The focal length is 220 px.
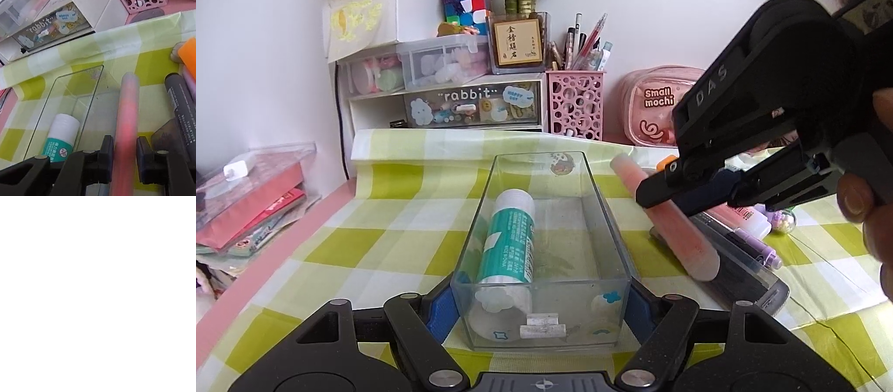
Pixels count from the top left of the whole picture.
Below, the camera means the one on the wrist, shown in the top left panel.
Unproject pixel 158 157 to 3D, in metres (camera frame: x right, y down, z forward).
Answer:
(0.027, 0.028, 0.096)

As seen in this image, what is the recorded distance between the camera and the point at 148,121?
0.201 metres

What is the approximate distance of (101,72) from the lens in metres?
0.286

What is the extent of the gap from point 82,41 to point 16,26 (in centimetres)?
10.6

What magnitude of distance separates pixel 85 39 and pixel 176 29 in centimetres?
11.5

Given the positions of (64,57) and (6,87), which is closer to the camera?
(64,57)

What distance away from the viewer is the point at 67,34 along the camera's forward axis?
290 mm

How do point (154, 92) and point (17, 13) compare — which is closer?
point (154, 92)

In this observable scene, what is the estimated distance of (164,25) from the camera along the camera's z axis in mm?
249

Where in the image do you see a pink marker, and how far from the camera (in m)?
[127,110], 0.158 m

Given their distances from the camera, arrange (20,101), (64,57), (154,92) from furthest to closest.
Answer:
(20,101), (64,57), (154,92)

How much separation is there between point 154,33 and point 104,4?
0.085m

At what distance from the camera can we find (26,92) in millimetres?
377

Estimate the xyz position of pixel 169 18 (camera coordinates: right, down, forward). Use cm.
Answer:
(8.6, -9.6, 24.3)

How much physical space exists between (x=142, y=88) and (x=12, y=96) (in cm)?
28.4

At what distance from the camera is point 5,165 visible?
0.969ft

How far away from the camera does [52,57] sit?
0.980 ft

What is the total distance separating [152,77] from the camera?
0.230 m
